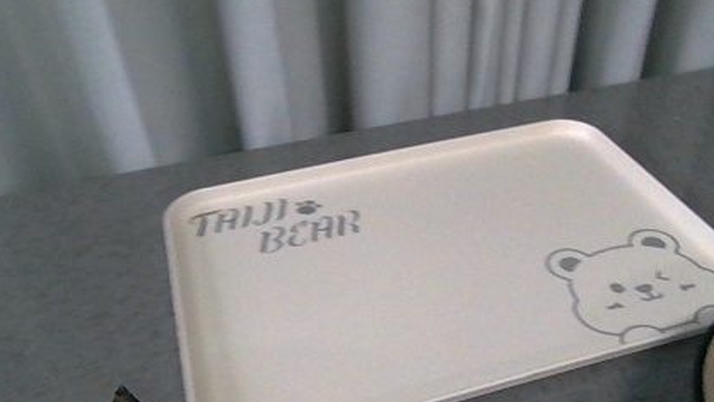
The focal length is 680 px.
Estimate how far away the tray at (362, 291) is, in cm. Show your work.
Physical size ≈ 38.6 cm
Edge pixels: (178, 332), (707, 226)
Size in pixels = sqrt((707 - 178)^2 + (332 - 226)^2) = 540 px
Depth = focal length * physical size / size in pixels = 680 * 38.6 / 540 = 48.6 cm
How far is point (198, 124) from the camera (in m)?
0.62
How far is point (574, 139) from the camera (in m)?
0.63
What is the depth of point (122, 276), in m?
0.51
